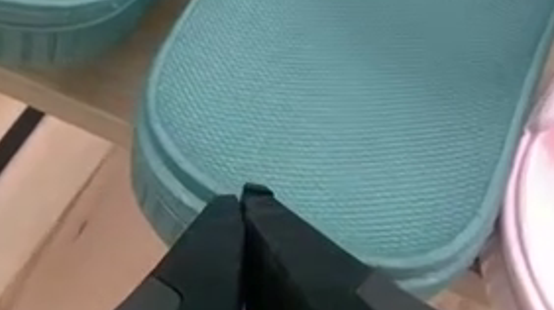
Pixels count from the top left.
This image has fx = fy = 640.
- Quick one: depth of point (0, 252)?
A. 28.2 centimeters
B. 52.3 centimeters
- A
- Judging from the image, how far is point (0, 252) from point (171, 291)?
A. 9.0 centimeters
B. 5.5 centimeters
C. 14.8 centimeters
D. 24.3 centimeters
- D
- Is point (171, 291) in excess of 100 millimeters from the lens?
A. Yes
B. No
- B
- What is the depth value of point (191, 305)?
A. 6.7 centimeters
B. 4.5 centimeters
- A
